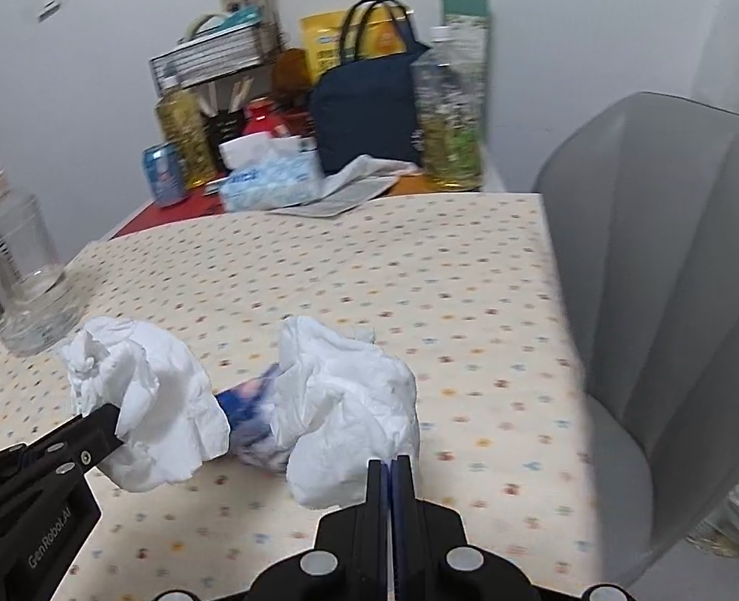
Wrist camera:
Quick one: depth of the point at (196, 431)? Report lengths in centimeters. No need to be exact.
Looks like 18 cm.
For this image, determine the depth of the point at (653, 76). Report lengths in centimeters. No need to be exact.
I'd say 83 cm.
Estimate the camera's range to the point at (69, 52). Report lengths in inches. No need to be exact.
Approximately 37 in.
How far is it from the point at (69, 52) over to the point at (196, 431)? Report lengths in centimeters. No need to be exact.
My estimate is 131 cm.
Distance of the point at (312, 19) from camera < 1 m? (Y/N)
Y.
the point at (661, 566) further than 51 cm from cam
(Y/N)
Y.
